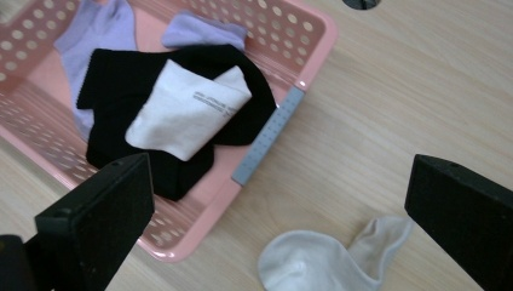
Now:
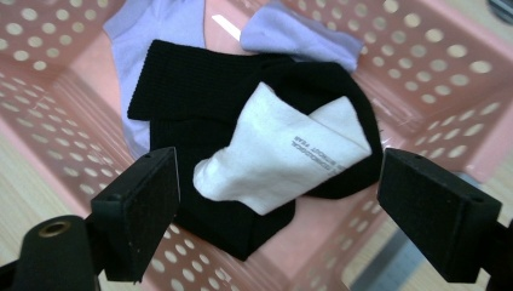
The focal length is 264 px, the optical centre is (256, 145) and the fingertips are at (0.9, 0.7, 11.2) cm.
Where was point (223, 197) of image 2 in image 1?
[148, 145]
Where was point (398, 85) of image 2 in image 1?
[280, 56]
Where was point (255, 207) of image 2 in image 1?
[178, 154]
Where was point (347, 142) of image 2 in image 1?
[232, 90]
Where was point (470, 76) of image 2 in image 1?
[307, 35]
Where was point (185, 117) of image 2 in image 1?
[120, 97]
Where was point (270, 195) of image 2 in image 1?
[185, 140]
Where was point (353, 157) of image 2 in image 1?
[238, 99]
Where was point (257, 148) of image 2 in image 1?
[167, 102]
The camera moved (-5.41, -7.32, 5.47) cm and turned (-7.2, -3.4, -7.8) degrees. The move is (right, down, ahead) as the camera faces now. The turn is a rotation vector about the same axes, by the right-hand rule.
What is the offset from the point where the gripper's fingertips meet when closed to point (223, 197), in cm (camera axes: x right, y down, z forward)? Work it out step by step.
Same point in image 1: (148, 145)
Lens distortion: small
Without the rotation = (148, 145) rotated by (7.2, 3.4, 7.8) degrees = (168, 99)
Shift in y = 99 - 197 = -98 px
Pixels from centre = 99 - 145 = -46 px
Depth = (focal length * move down - pixels from centre * move ahead) / shift = (264 * (-7.32) - (-46) * 5.47) / (-98) = (-1932.48 - (-251.62)) / (-98) = -1680.86 / (-98) = 17.2 cm
Right of the camera = (x - centre x) * depth / focal length = (223 - 256) * 17.2 / 264 = -2.1 cm
Down from the camera = (y - centre y) * depth / focal length = (197 - 145) * 17.2 / 264 = 3.4 cm
From the fingertips = (right, down, depth) - fingertips = (-2.1, 3.4, 17.2) - (0.9, 0.7, 11.2) = (-3.0, 2.7, 6.0) cm
Between the fingers? no
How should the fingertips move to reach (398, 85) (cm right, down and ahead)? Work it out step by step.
Same point in image 1: (280, 56)
Lens distortion: small
Without the rotation = (280, 56) rotated by (7.2, 3.4, 7.8) degrees = (313, 22)
Shift in x = 313 - 398 = -85 px
Pixels from centre = 313 - 256 = 57 px
Depth = (focal length * move right - pixels from centre * move ahead) / shift = (264 * (-5.41) - 57 * 5.47) / (-85) = (-1428.24 - 311.79) / (-85) = -1740.03 / (-85) = 20.5 cm
Right of the camera ≈ 11.2 cm
Down from the camera ≈ -4.7 cm
From the fingertips = (right, down, depth) - fingertips = (11.2, -4.7, 20.5) - (0.9, 0.7, 11.2) = (10.3, -5.4, 9.3) cm
Between the fingers? no
